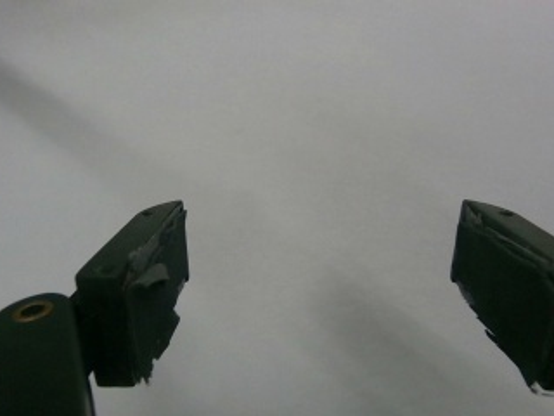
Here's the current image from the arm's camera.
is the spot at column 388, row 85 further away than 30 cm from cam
No.
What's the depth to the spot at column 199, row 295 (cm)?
15.2 cm or so.
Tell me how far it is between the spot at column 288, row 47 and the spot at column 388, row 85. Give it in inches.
It comes to 2.5 in.
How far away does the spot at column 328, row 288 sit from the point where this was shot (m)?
Roughly 0.147 m from the viewpoint.
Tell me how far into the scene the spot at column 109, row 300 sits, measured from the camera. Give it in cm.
That's 6.8 cm.
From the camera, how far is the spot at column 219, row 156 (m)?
0.186 m.
